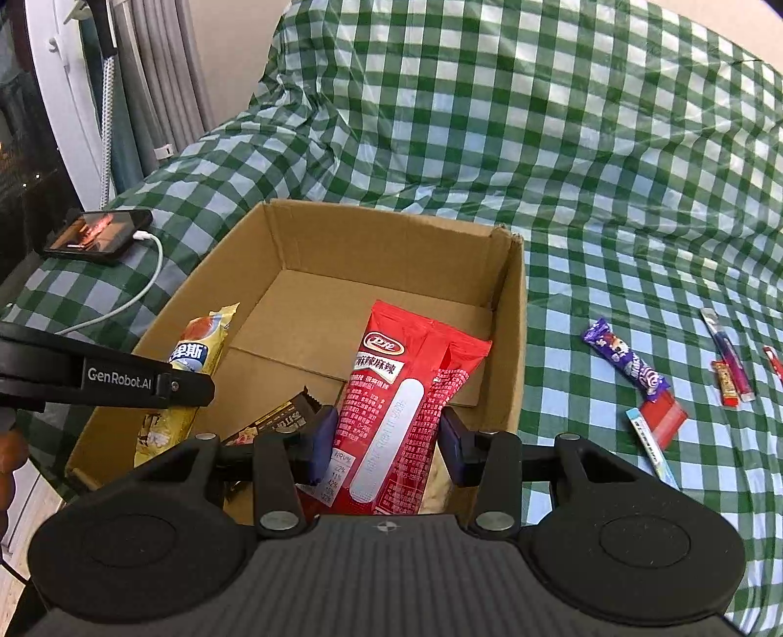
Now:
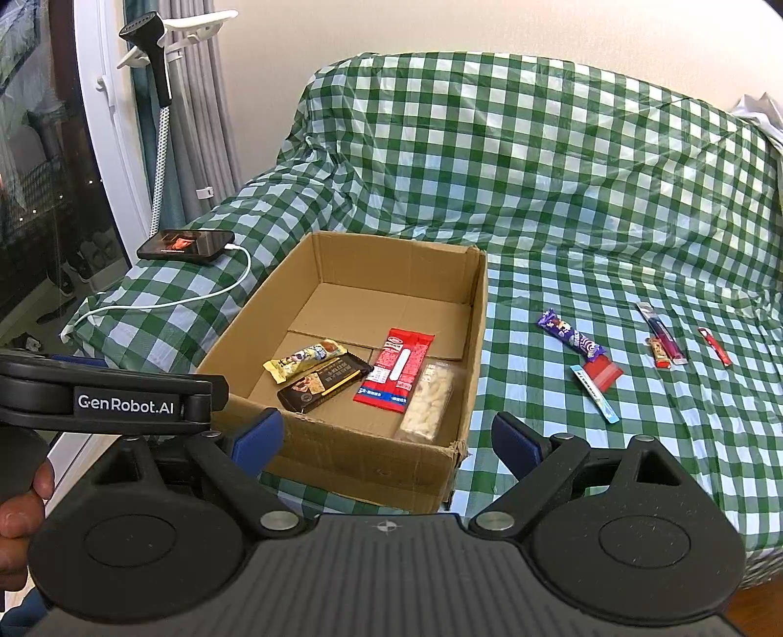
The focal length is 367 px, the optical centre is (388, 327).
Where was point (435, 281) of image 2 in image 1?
[442, 273]
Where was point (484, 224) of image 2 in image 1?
[510, 186]
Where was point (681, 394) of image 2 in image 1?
[748, 447]
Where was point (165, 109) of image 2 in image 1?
[109, 60]
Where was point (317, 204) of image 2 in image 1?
[285, 159]
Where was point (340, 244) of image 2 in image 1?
[305, 217]
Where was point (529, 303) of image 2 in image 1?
[571, 304]
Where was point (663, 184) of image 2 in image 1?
[733, 158]
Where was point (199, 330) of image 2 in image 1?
hidden
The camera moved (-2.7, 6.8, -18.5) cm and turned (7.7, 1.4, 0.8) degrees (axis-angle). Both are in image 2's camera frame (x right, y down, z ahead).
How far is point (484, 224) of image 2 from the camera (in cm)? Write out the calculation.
Match in image 1: (510, 186)
Lens distortion: too large to triangulate
Depth ≈ 75.9 cm
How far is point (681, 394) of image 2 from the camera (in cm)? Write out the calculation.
Match in image 1: (748, 447)
Lens distortion: too large to triangulate
Depth ≈ 43.3 cm
